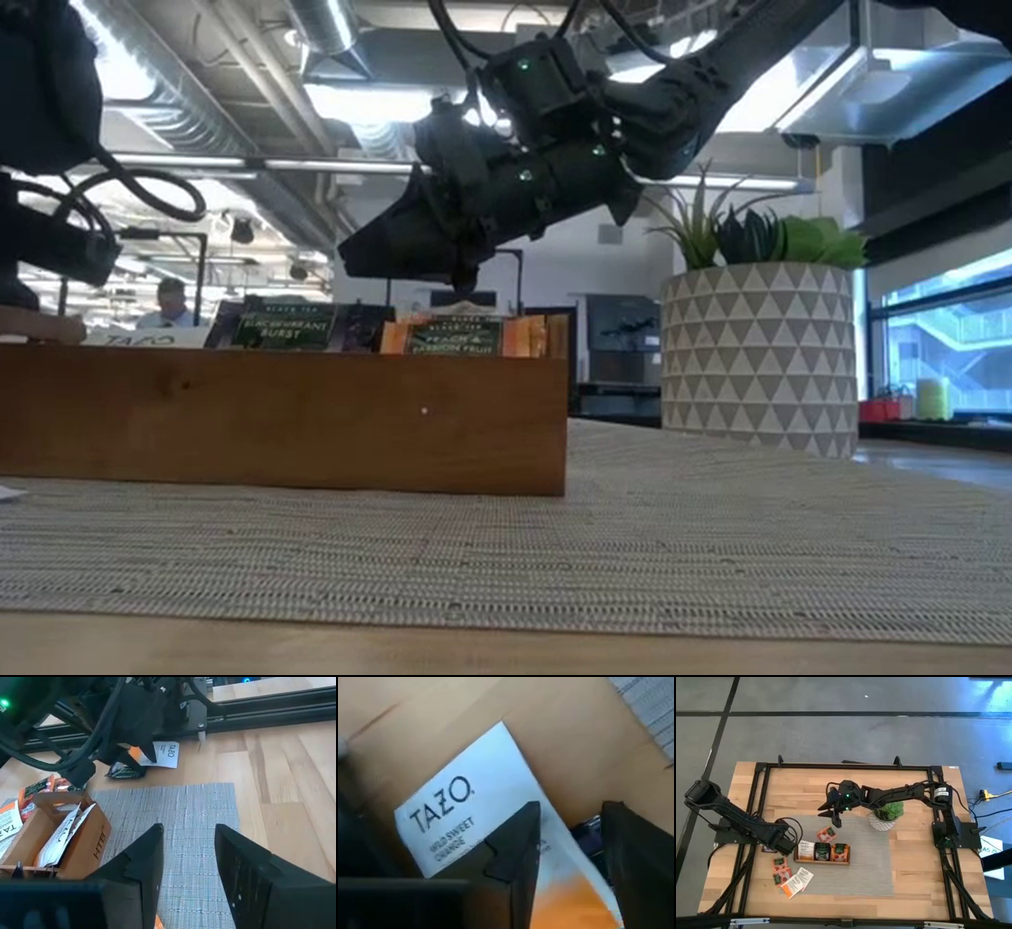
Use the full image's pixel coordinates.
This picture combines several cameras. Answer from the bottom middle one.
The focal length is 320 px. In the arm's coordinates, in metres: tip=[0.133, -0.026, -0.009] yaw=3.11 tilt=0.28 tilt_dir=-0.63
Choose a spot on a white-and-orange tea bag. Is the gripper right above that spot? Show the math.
White-and-orange tea bag: at (460, 810)
Where the gripper would land: (563, 809)
Gap right in the image ≈ -0.041 m
Gap up in the image ≈ -0.003 m
Image right, in the arm's axes = (cos(yaw), sin(yaw)) = (cos(3.11), sin(3.11)) = (-1.000, 0.032)
Image up, in the arm's axes = (-sin(yaw), cos(yaw)) = (-0.032, -1.000)
Move = gap right × image right + gap up × image up = -0.041 × (-1.000, 0.032) + (-0.003) × (-0.032, -1.000) = (0.041, 0.002) m
Target = tip + move = (0.133, -0.026) + (0.041, 0.002) = (0.174, -0.024) m
Distance to move = √(0.041² + 0.002²) = 0.041 m
Lined up (within 0.02 m)? 0.041 ≥ 0.02, so no
